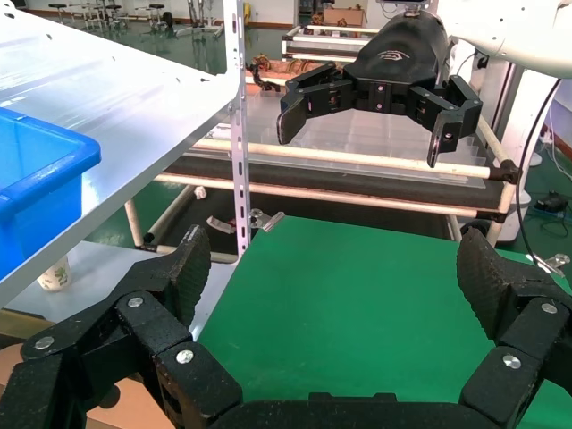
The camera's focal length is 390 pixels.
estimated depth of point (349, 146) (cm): 112.2
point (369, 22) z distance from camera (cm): 425.5
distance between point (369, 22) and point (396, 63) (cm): 450.6
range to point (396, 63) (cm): 30.8
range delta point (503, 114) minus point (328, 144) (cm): 63.5
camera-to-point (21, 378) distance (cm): 8.7
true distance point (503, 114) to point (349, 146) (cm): 108.8
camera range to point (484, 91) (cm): 192.2
